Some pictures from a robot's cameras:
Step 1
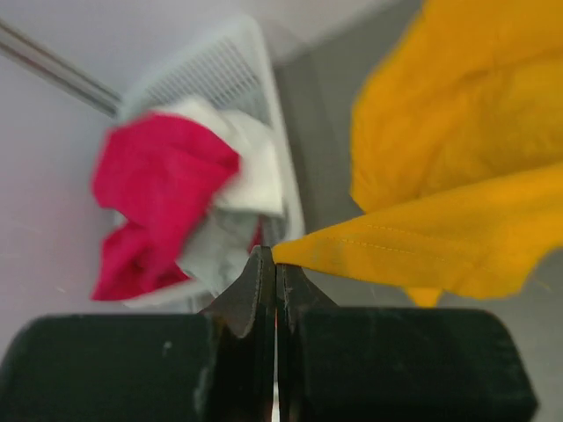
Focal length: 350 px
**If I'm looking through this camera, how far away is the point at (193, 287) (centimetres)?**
Roughly 37.3 cm

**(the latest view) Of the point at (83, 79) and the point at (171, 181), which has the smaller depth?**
The point at (171, 181)

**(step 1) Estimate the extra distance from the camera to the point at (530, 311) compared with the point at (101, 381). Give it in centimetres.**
Roughly 28.6 cm

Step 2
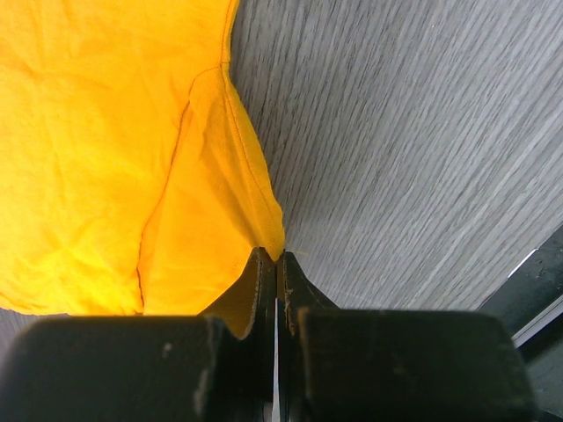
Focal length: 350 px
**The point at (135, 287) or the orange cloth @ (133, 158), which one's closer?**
The orange cloth @ (133, 158)

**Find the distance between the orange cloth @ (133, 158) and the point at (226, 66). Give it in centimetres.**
Roughly 6.3 cm

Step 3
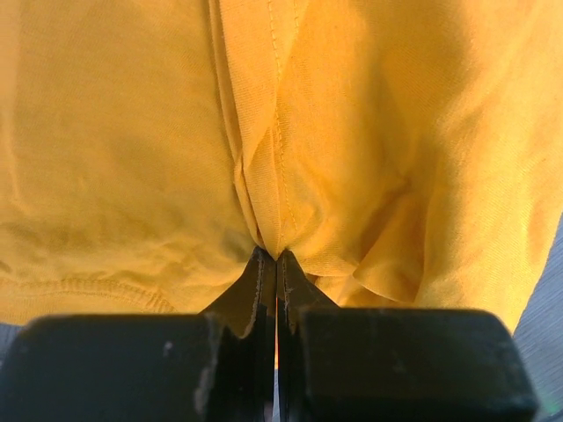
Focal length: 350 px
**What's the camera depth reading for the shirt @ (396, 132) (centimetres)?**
Roughly 12.5 cm

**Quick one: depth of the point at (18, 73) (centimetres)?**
Roughly 11.0 cm

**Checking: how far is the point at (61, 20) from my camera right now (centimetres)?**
Roughly 10.4 cm

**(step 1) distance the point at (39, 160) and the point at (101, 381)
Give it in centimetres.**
Roughly 49.5 cm

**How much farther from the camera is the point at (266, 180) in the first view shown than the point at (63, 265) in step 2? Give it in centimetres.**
19.1 cm

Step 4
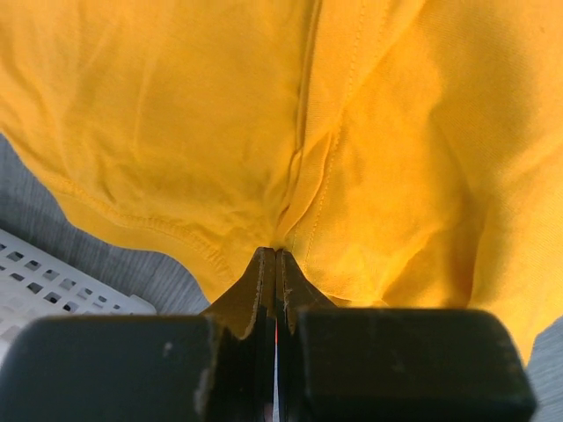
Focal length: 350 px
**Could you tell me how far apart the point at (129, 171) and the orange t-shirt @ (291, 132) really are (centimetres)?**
Roughly 7.9 cm

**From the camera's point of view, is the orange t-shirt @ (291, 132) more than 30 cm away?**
No

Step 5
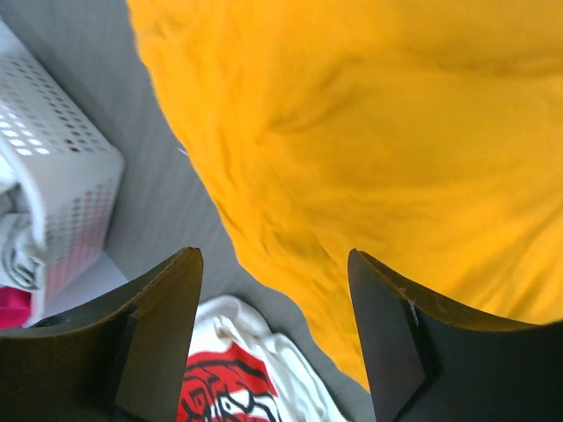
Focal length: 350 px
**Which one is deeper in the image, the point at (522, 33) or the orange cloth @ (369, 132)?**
The orange cloth @ (369, 132)

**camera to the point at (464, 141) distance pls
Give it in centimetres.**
Roughly 16.7 cm

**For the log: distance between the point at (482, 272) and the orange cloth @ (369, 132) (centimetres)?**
Roughly 9.8 cm

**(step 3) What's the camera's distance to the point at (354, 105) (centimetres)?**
Roughly 12.7 cm

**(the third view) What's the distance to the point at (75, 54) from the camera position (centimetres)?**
Roughly 11.0 cm

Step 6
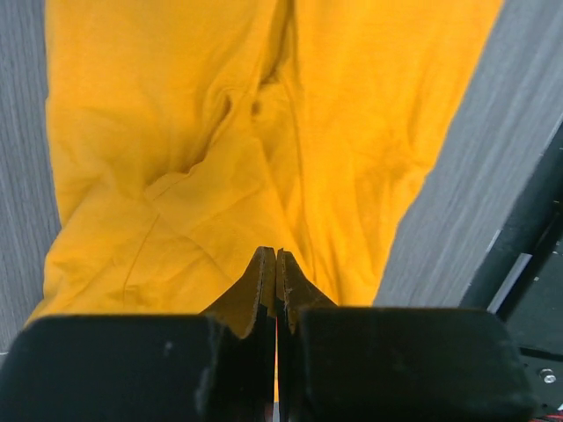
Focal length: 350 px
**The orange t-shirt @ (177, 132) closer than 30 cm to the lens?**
Yes

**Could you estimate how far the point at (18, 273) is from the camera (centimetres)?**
Roughly 23.8 cm

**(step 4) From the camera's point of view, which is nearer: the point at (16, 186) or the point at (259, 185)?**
The point at (259, 185)

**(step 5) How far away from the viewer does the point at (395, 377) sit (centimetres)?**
Roughly 9.0 cm

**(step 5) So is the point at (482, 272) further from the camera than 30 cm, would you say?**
No

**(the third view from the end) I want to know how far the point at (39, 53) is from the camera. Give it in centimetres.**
Roughly 14.3 cm

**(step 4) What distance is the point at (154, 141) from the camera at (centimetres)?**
Roughly 15.4 cm

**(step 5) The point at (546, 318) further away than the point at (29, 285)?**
No

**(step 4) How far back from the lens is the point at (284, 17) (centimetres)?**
Roughly 12.0 cm

